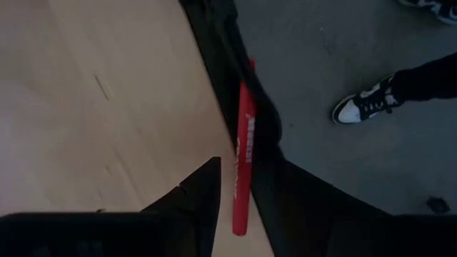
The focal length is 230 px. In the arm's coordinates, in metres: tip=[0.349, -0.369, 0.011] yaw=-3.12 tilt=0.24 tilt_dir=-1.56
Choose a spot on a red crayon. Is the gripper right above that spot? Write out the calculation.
Red crayon: at (243, 128)
Spot straight below the gripper: (249, 165)
Error right in the image ≈ -0.003 m
Error up in the image ≈ 0.019 m
Image right, in the arm's axes = (cos(yaw), sin(yaw)) = (cos(-3.12), sin(-3.12)) = (-1.000, -0.022)
Image up, in the arm's axes = (-sin(yaw), cos(yaw)) = (0.022, -1.000)
Move = error right · image right + error up · image up = -0.003 · (-1.000, -0.022) + 0.019 · (0.022, -1.000) = (0.003, -0.019) m
Target = tip + move = (0.349, -0.369) + (0.003, -0.019) = (0.352, -0.388) m
Length of the move = √(0.003² + (-0.019)²) = 0.019 m
Lined up (within 0.02 m)? 0.019 < 0.02, so yes
